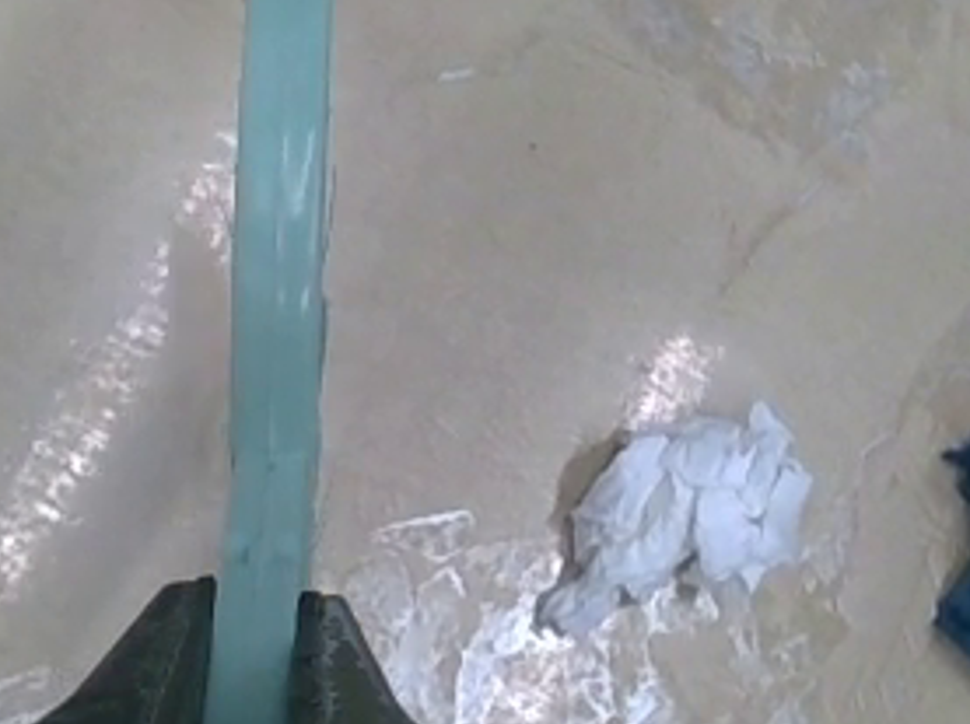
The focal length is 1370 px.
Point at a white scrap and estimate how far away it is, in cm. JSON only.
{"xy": [702, 494], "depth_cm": 32.2}
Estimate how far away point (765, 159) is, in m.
0.363
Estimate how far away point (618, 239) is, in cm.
35.2
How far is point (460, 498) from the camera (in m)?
0.336
